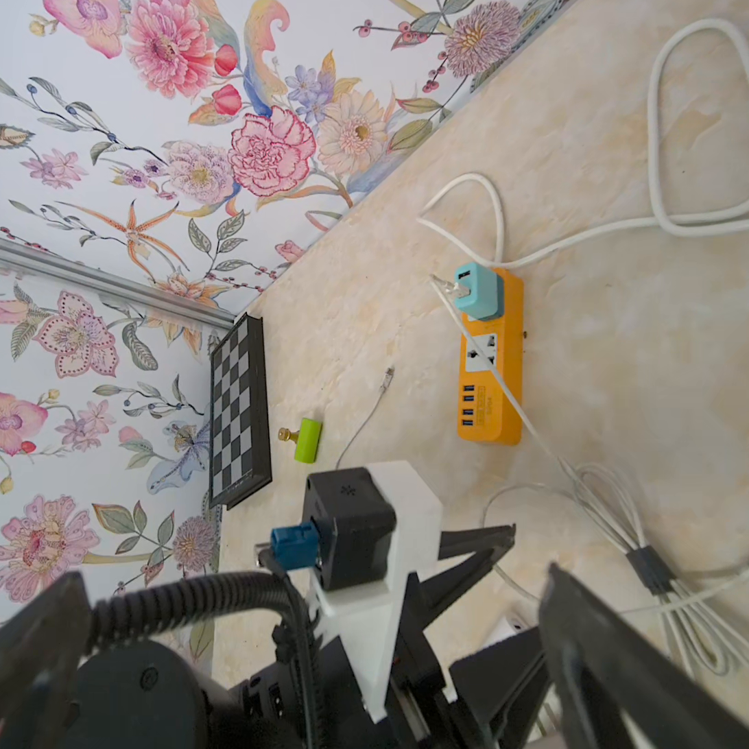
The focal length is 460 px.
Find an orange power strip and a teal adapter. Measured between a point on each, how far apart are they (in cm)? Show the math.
Orange power strip: pixel (487, 417), depth ≈ 42.1 cm
Teal adapter: pixel (482, 302), depth ≈ 41.8 cm
Offset in the image plane ≈ 9.8 cm
Depth offset = 42.1 − 41.8 = 0.3 cm
Distance = √(offset in the image plane² + depth offset²) = √(9.8² + 0.3²) = 9.8 cm
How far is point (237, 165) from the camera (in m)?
0.716
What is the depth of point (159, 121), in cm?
64.8
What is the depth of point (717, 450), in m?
0.310
